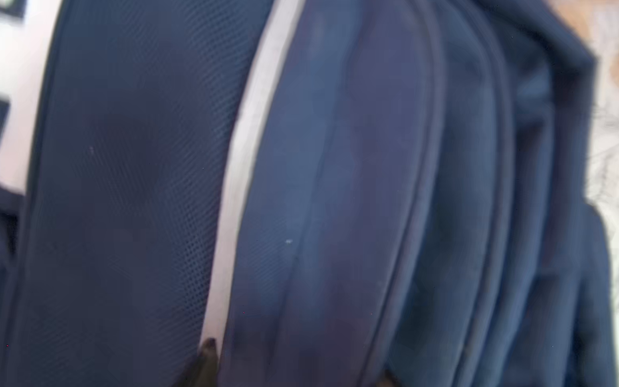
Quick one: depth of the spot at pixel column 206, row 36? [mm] 86 millimetres.
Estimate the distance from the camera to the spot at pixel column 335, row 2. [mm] 76 millimetres.
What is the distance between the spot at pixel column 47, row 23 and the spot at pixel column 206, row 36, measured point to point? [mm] 94 millimetres.
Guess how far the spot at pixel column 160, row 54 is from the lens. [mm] 95 millimetres.
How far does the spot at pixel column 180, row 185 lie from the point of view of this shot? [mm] 98 millimetres.
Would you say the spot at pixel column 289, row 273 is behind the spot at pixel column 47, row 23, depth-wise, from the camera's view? No.
